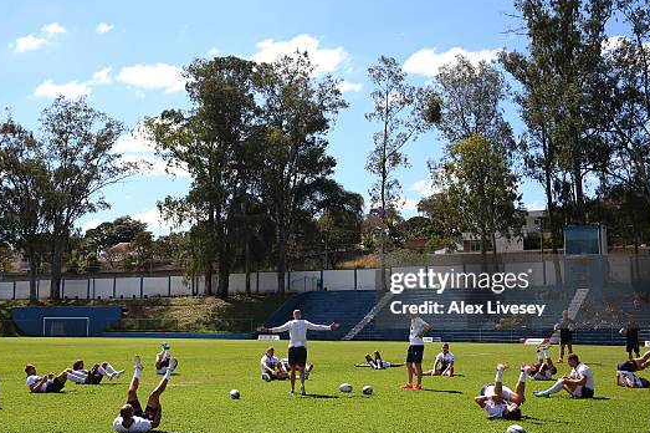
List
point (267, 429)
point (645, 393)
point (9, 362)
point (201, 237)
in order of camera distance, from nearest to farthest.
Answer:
point (267, 429)
point (645, 393)
point (9, 362)
point (201, 237)

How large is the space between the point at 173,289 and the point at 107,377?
52697mm

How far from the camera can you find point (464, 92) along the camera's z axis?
65989mm

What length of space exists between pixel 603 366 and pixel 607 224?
118 ft

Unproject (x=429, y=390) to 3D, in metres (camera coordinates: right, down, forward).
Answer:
(2.52, 4.19, 18.20)

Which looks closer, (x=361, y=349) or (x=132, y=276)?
(x=361, y=349)

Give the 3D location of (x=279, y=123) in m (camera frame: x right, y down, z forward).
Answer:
(-4.34, -8.73, 70.37)

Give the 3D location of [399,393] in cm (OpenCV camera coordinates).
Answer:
(171, 408, 1734)

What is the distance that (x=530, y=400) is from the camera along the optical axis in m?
15.8

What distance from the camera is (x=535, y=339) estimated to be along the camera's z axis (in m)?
46.8

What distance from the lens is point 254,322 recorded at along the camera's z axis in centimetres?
6134

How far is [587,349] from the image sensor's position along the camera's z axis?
1583 inches

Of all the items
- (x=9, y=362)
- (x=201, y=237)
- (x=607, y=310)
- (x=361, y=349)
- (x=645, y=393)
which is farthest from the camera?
(x=201, y=237)

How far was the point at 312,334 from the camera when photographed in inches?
2354

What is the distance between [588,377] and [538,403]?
188cm

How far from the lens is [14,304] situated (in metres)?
73.3

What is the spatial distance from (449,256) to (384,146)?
1192 cm

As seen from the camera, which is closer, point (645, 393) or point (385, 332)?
point (645, 393)

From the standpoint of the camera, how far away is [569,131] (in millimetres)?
55876

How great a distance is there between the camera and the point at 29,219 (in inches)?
2858

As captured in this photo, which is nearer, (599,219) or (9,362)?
(9,362)

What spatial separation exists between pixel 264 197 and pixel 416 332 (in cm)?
5150

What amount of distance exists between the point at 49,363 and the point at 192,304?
40563mm
